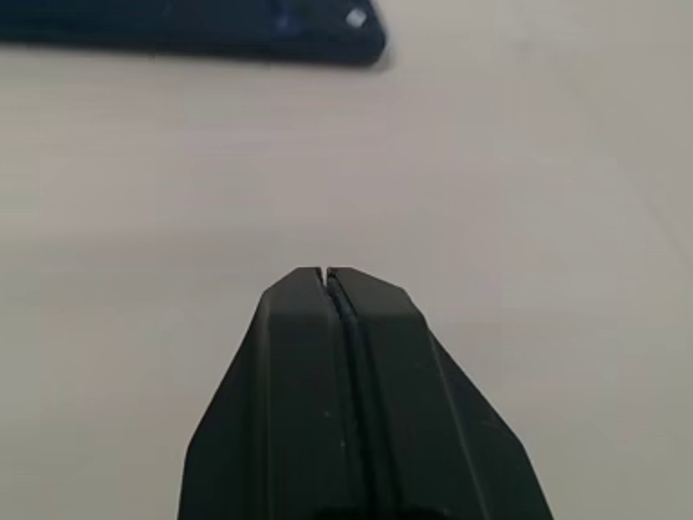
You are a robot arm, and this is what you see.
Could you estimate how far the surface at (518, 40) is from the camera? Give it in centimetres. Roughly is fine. ~29 centimetres
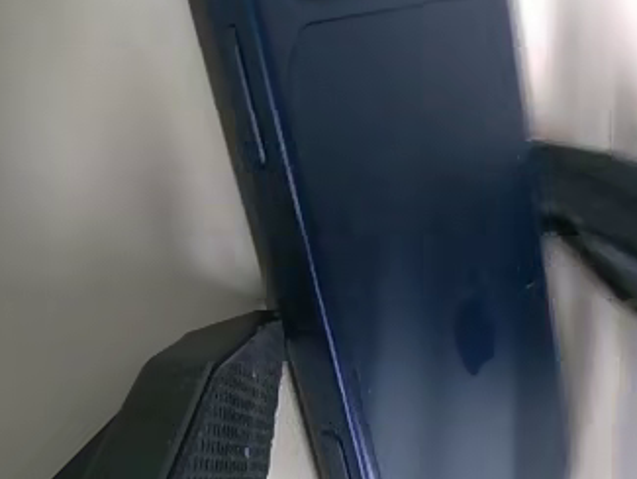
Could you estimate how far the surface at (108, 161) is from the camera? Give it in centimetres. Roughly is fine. ~9 centimetres
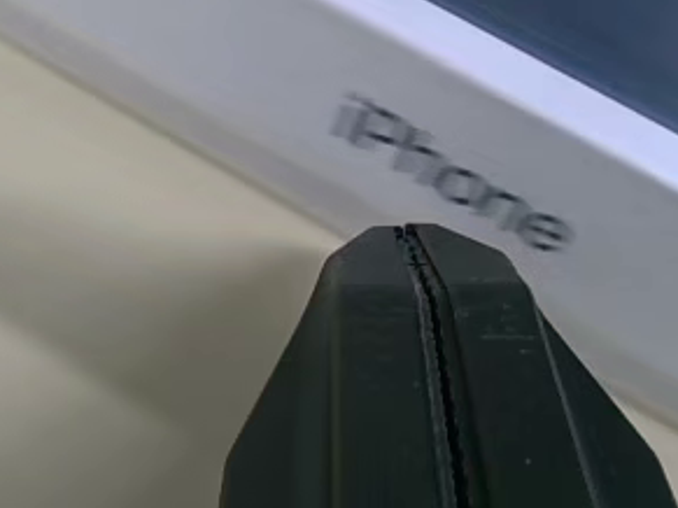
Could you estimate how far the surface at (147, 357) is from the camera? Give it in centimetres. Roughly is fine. ~11 centimetres
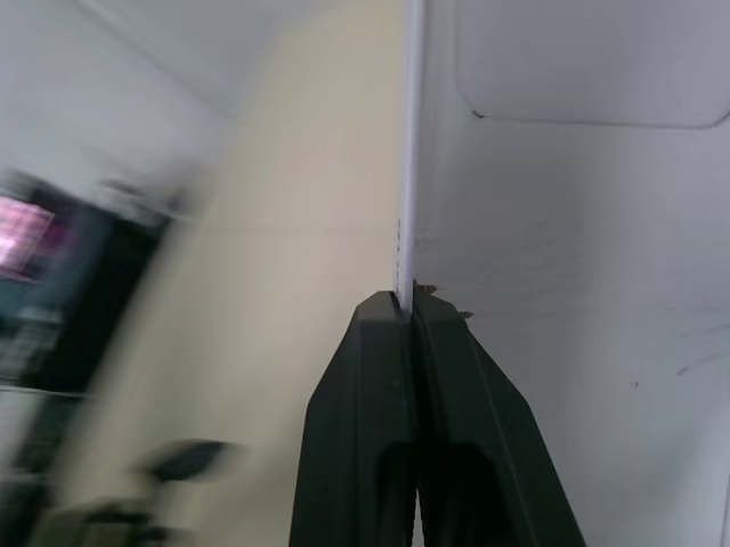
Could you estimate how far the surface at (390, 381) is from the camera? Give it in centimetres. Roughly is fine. ~7 centimetres
